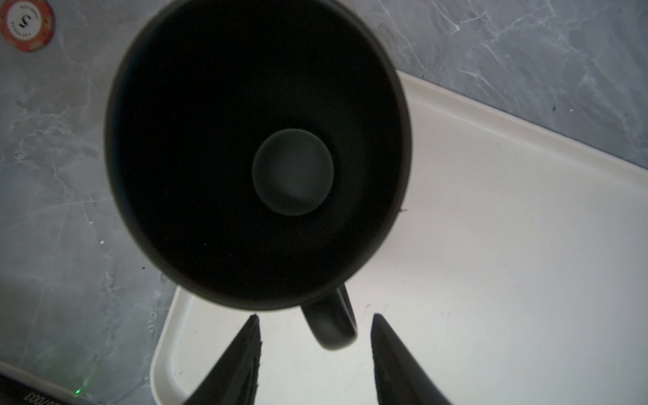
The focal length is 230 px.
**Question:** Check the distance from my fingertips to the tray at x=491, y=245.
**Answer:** Looks like 149 mm.

